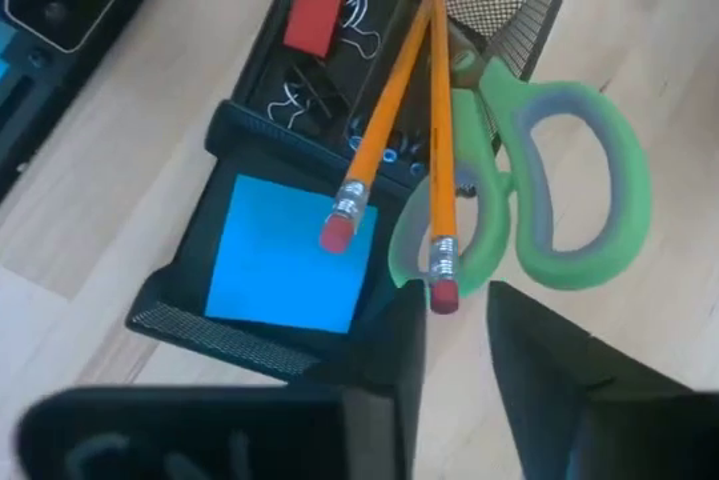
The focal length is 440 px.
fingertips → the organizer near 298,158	0.136 m
